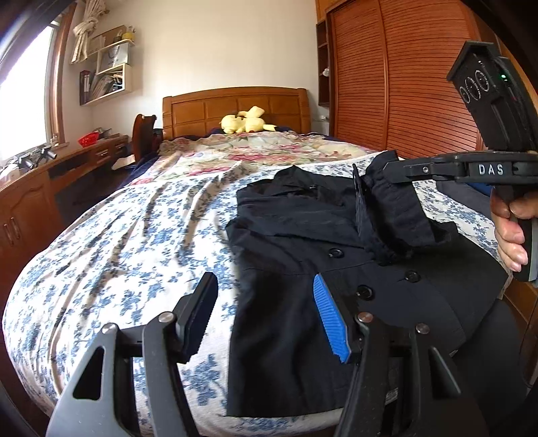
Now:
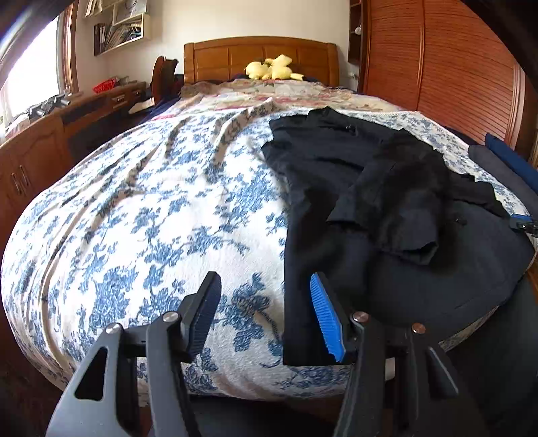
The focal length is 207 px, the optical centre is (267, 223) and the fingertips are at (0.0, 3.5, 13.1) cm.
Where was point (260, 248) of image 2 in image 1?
[215, 334]
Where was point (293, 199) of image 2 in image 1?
[241, 290]
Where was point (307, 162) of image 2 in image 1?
[263, 242]
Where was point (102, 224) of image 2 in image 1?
[95, 303]
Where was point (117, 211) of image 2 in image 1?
[106, 291]
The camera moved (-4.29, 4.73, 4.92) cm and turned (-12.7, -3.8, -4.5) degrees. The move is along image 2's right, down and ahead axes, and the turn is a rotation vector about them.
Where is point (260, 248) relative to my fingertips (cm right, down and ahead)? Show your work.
Same point in image 1: (215, 334)
Lens distortion: too large to triangulate
Estimated depth ≈ 16.5 cm
Right of the camera = (x - centre x) × depth / focal length = (260 - 267) × 16.5 / 207 = -0.6 cm
Down from the camera = (y - centre y) × depth / focal length = (248 - 223) × 16.5 / 207 = 2.0 cm
Offset = (right, down, depth) - fingertips = (-0.6, 2.0, 16.5) - (0.0, 3.5, 13.1) = (-0.6, -1.5, 3.4) cm
Between the fingers? no
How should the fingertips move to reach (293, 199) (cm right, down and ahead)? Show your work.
Same point in image 1: (241, 290)
Lens distortion: too large to triangulate
Estimated depth ≈ 19.8 cm
Right of the camera = (x - centre x) × depth / focal length = (293 - 267) × 19.8 / 207 = 2.5 cm
Down from the camera = (y - centre y) × depth / focal length = (199 - 223) × 19.8 / 207 = -2.3 cm
Offset = (right, down, depth) - fingertips = (2.5, -2.3, 19.8) - (0.0, 3.5, 13.1) = (2.5, -5.8, 6.7) cm
Between the fingers? no
